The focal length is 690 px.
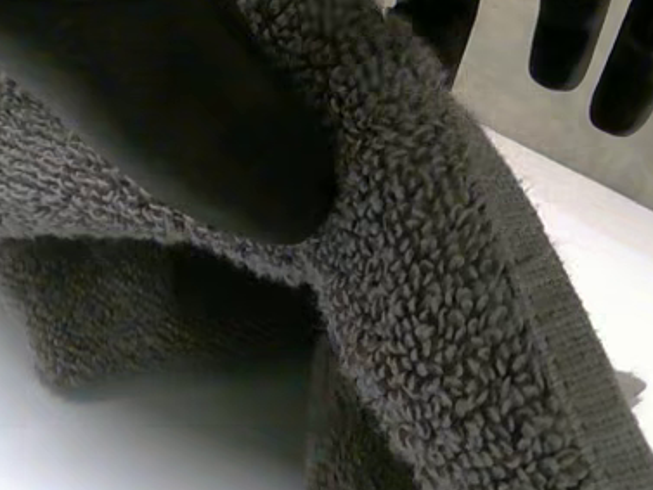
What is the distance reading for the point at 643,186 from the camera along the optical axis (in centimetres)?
68.3

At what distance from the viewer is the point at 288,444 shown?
0.231m

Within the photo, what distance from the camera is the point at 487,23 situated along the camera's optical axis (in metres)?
0.784

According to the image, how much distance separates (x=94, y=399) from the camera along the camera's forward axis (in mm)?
216

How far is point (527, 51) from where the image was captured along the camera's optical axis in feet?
2.477

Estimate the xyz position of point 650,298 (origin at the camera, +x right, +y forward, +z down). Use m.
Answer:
(0.222, 0.458, 0.037)

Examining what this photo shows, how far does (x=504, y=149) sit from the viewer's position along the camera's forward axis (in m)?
0.728

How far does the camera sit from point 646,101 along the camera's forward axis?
6.25 inches

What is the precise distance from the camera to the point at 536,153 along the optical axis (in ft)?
2.460

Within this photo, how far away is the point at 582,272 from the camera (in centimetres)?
46.5

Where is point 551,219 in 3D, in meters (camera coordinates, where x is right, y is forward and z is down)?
(0.185, 0.555, -0.021)
